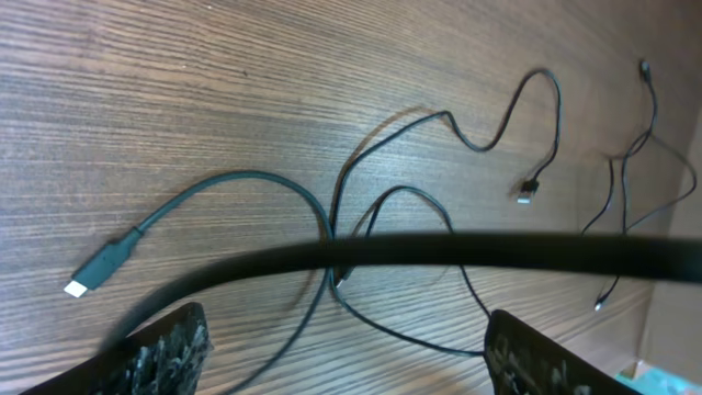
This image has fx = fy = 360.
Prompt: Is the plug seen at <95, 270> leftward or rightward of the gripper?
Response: left

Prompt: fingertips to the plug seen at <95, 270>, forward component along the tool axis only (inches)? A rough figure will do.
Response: 3

